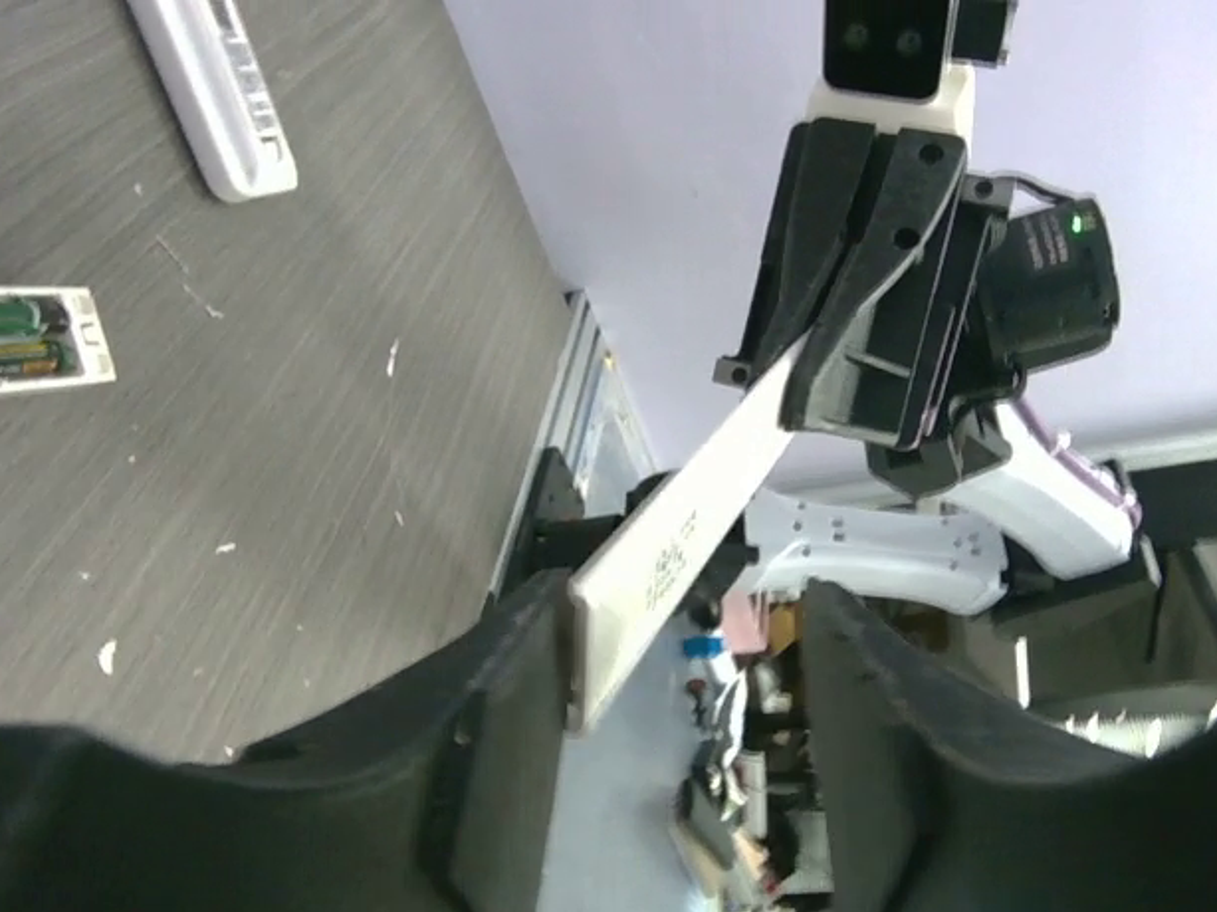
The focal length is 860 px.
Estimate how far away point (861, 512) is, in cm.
58.5
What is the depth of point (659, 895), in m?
0.75
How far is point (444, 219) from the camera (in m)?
0.56
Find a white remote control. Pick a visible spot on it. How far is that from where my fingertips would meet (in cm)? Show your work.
Where the fingertips would meet: pixel (681, 583), depth ≈ 14.9 cm
White remote control: pixel (240, 143), depth ≈ 34.7 cm
Forward = object depth − fingertip depth = 34.7 − 14.9 = 19.8 cm
Right of the fingertips ≈ -18.5 cm
Down from the fingertips ≈ -15.5 cm
Straight-line distance = √(forward² + right² + down²) = √(19.8² + (-18.5)² + (-15.5)²) = 31.2 cm
